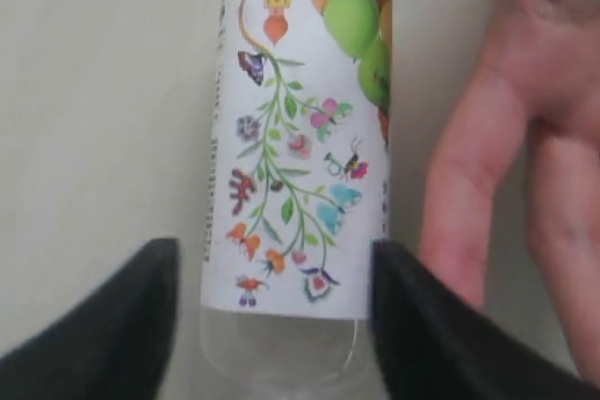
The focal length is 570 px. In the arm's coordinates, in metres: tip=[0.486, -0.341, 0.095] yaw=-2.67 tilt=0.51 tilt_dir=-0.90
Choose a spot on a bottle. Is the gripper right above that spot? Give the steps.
Bottle: at (294, 144)
Where the gripper would land: (300, 258)
Gap right in the picture ~ -0.002 m
Gap up in the picture ~ 0.036 m
Picture right, in the arm's axes = (cos(yaw), sin(yaw)) = (cos(-2.67), sin(-2.67)) = (-0.891, -0.454)
Picture up, in the arm's axes = (-sin(yaw), cos(yaw)) = (0.454, -0.891)
Move = gap right * picture right + gap up * picture up = -0.002 * (-0.891, -0.454) + 0.036 * (0.454, -0.891) = (0.018, -0.031) m
Goal = tip + move = (0.486, -0.341) + (0.018, -0.031) = (0.504, -0.372) m
Length of the move = sqrt(0.018**2 + (-0.031)**2) = 0.036 m
Lined up (within 0.02 m)? 0.036 >= 0.02, so no
